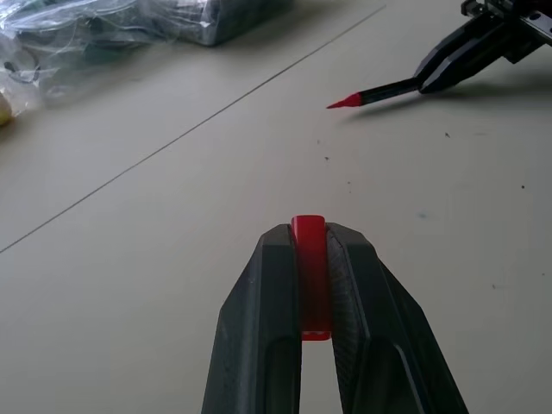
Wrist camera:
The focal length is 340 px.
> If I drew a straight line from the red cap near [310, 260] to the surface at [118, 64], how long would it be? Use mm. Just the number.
396
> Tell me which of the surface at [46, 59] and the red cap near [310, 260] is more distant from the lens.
surface at [46, 59]
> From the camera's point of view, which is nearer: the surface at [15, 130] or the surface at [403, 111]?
surface at [403, 111]
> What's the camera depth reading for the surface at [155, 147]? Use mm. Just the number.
271
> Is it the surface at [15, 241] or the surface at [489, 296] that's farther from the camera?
surface at [15, 241]
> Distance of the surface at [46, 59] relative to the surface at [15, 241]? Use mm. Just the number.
243
